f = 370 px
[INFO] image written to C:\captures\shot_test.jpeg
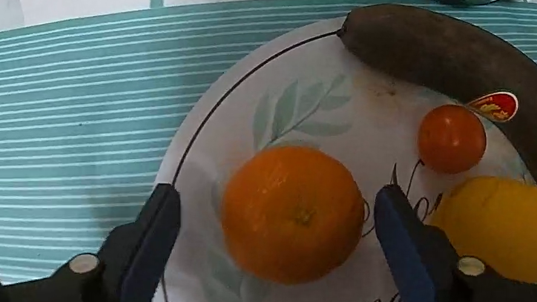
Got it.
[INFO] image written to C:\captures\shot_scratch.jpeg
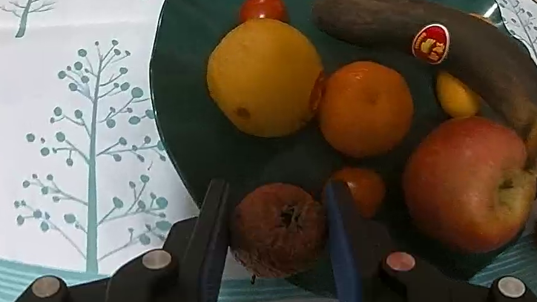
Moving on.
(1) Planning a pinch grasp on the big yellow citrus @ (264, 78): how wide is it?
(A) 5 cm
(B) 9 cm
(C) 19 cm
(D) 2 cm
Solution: (A) 5 cm
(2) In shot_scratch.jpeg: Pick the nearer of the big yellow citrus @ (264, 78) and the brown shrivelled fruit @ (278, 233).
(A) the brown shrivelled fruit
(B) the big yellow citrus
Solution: (A) the brown shrivelled fruit
